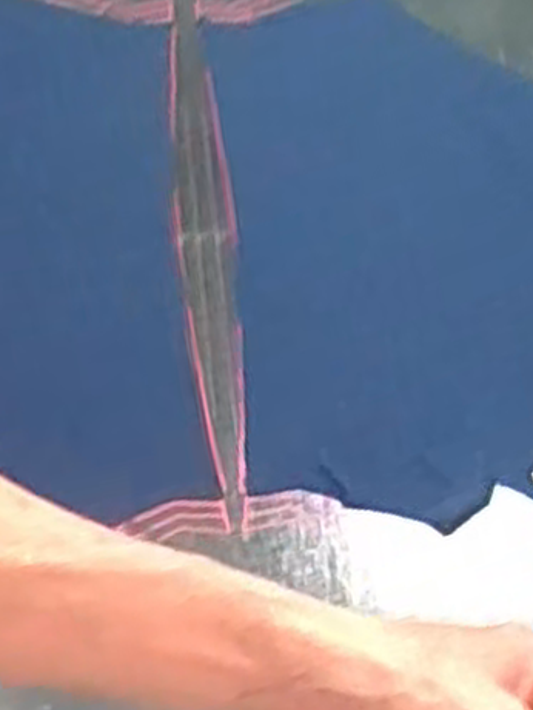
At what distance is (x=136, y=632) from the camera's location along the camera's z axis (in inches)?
14.39

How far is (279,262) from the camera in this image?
0.662m

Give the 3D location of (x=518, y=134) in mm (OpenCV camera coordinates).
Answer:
(139, -119, 696)

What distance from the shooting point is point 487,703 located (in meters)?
0.371

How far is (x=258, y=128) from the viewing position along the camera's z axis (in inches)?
27.75

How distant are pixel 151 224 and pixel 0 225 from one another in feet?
0.291

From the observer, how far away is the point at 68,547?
1.187 feet

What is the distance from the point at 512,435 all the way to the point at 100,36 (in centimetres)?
34.9

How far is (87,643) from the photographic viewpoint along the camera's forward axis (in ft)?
1.192

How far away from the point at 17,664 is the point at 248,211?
363 mm

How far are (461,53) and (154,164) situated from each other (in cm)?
18.8

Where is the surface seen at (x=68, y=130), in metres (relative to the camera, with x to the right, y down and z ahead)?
(-0.114, -0.128, 0.754)

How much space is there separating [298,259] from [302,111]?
0.095 m

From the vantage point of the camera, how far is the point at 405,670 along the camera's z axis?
1.205 ft

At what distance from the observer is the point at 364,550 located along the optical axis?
1.810 ft

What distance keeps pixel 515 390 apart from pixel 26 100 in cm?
33.8

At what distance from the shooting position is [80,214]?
0.753m

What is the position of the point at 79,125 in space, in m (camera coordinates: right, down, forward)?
(-0.108, -0.131, 0.754)
